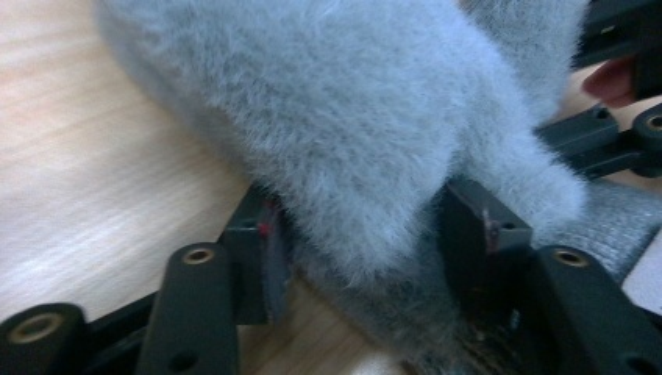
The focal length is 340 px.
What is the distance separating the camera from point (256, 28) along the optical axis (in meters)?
0.080

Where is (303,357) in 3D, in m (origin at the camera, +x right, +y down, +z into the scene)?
(-0.007, 0.049, 0.098)

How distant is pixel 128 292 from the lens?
0.092m

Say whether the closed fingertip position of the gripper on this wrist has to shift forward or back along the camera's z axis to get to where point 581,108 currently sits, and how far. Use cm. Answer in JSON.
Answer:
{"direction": "forward", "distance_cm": 6.7}

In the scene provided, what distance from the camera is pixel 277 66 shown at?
3.16 inches

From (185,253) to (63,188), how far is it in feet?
0.186

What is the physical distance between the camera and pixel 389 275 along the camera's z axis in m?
0.088

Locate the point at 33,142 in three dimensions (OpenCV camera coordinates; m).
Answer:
(-0.088, -0.013, 0.099)

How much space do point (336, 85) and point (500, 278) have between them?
57 millimetres

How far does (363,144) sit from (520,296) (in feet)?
0.159

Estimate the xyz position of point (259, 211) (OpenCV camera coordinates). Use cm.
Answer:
(-1.6, 0.6, 7.9)

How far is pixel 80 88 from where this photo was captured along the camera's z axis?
109 mm

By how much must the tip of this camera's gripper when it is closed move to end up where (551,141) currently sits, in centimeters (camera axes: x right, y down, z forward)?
(6.8, -2.3, 0.6)

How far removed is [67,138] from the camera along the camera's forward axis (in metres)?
0.102

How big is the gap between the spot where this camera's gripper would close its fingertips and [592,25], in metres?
0.105

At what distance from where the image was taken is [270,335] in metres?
0.098

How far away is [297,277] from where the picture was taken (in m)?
0.091

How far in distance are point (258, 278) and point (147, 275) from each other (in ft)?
0.138

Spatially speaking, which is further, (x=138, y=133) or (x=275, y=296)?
(x=138, y=133)

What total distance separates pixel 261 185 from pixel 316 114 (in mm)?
23

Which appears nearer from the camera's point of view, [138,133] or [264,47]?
[264,47]

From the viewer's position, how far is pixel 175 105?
0.105 metres

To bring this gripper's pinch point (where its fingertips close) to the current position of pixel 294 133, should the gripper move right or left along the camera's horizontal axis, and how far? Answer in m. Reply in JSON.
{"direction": "left", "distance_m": 0.019}

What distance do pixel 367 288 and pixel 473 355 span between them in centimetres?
2.9
